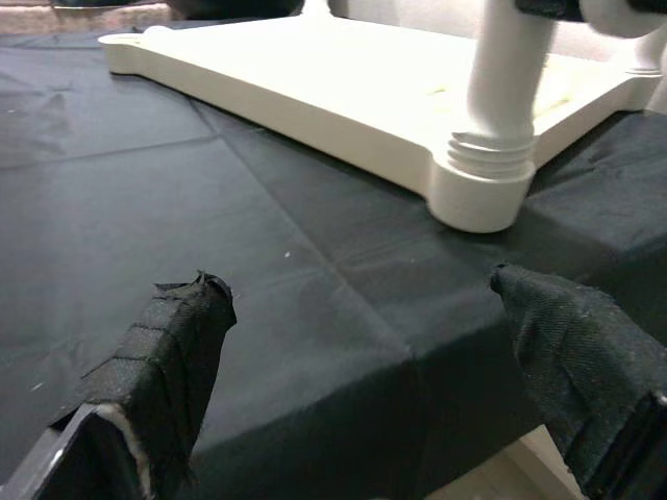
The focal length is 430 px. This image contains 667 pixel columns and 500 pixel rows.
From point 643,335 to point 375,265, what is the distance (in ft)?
0.507

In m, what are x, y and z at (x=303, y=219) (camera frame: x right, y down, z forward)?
(-0.018, -0.020, 0.251)

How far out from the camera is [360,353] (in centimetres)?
17.4

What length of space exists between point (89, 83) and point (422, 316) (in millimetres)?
468

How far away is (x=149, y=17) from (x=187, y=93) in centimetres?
57.8

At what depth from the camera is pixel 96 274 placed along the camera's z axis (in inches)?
8.09

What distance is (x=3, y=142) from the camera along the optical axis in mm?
331

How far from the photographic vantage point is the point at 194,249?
225 mm

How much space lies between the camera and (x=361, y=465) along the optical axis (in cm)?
17.7

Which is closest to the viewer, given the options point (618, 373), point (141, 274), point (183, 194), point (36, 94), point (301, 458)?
point (618, 373)

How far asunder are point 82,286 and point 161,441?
0.522 feet

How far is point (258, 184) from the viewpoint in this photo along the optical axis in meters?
0.283

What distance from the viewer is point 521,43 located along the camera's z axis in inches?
7.52

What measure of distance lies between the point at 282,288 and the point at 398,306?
0.056 meters

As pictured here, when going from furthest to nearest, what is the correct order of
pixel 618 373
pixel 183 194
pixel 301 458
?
pixel 183 194, pixel 301 458, pixel 618 373

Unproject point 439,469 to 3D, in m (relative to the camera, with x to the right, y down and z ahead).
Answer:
(0.052, 0.107, 0.206)

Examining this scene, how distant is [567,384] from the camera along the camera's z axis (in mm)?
74

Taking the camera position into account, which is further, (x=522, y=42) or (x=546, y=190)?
(x=546, y=190)

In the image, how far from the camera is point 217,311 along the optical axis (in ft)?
0.297

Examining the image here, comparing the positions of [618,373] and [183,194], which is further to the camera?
[183,194]

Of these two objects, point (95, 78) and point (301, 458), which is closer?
point (301, 458)

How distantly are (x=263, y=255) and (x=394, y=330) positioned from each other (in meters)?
0.081

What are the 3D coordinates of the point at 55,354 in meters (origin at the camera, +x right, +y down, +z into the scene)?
(-0.109, 0.040, 0.164)
